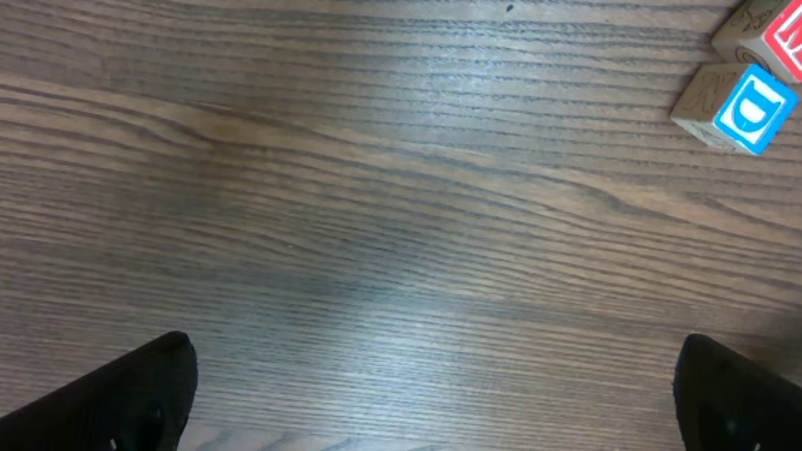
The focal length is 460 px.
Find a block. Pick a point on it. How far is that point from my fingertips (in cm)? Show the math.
Where the fingertips would meet: at (424, 360), depth ≈ 9.5 cm
Block: at (736, 103), depth ≈ 19.2 cm
Ahead = object depth − fingertip depth = 19.2 − 9.5 = 9.7 cm
Right of the fingertips ≈ 13.1 cm
Down from the fingertips ≈ -7.3 cm
Distance = √(ahead² + right² + down²) = √(9.7² + 13.1² + (-7.3)²) = 17.9 cm
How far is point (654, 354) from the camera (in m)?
0.26
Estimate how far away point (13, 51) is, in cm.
18.3
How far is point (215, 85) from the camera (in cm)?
19.5
